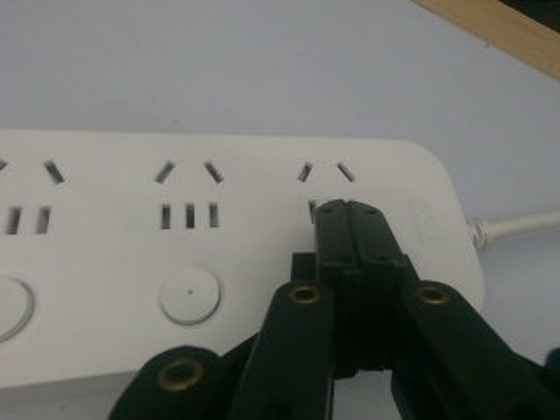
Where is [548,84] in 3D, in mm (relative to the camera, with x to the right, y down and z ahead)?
(170, -79, 230)

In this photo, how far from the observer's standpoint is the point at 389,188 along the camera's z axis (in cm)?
12.9

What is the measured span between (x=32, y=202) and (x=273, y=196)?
6.6cm

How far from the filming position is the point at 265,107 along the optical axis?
6.95 inches

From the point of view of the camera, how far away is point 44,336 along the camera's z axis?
0.090 meters

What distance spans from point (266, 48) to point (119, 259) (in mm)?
139

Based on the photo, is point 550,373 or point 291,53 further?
point 291,53

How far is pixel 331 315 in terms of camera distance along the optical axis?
66 millimetres

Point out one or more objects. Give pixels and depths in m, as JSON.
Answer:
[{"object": "white power strip", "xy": [149, 254], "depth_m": 0.104}]

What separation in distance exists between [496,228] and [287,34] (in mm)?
142

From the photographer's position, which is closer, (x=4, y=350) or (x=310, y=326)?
(x=310, y=326)

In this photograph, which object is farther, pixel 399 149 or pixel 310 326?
pixel 399 149

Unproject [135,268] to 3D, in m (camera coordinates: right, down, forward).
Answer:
(-0.037, 0.015, 0.101)

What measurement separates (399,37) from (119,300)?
8.23 inches

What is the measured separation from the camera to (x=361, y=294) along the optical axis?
76mm

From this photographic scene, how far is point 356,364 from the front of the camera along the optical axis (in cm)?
7.9

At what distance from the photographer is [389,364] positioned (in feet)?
0.256

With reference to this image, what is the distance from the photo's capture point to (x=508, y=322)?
147 mm
